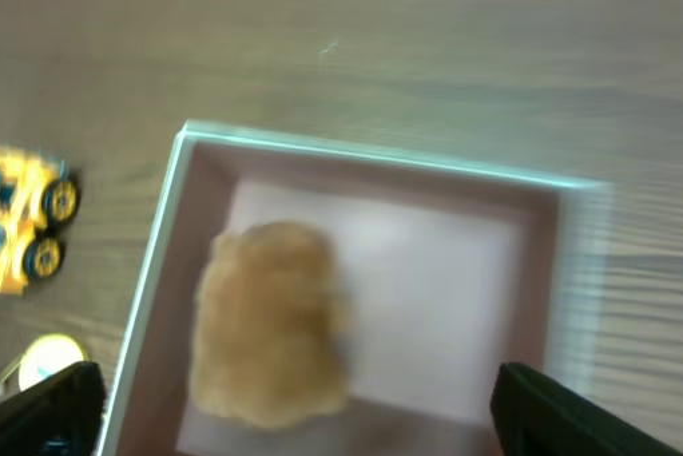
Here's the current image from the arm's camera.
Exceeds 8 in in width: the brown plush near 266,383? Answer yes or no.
no
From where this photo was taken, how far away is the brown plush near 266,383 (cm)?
21.3 cm
